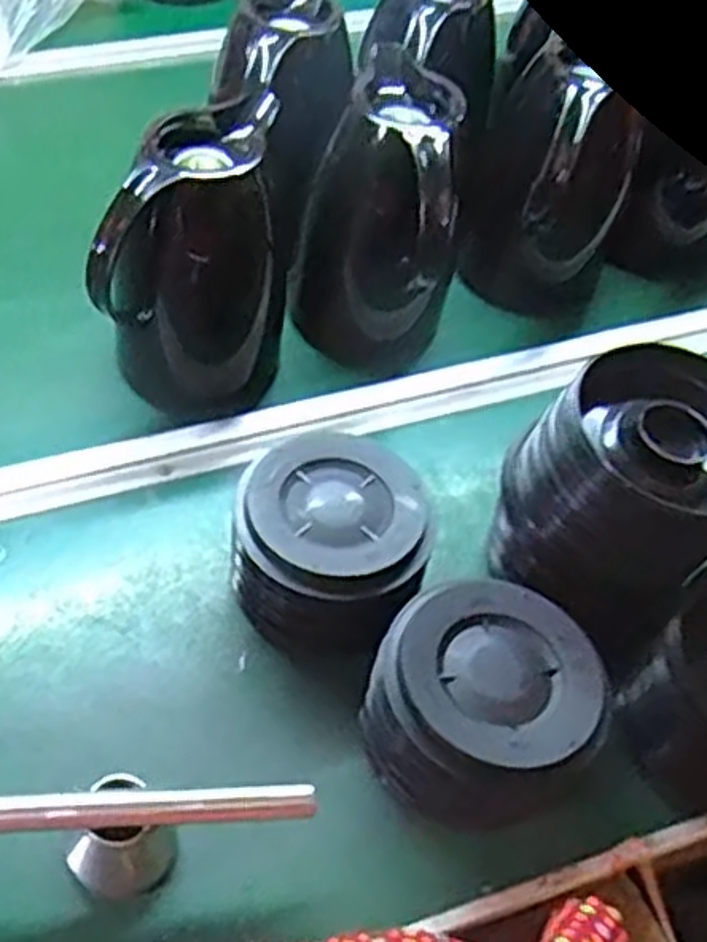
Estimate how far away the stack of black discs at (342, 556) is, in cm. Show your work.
Opposite edges: (330, 432), (330, 652)
Physical size ≈ 14.0 cm
Size in pixels = 652 - 432 = 220 px
Focal length ≈ 950 px
Distance from the camera = focal length · physical size / size in pixels = 950 · 14.0 / 220 = 60.5 cm
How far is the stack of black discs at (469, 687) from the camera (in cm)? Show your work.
Opposite edges: (362, 702), (611, 702)
Physical size ≈ 14.3 cm
Size in pixels = 611 - 362 = 249 px
Distance from the camera = focal length · physical size / size in pixels = 950 · 14.3 / 249 = 54.6 cm
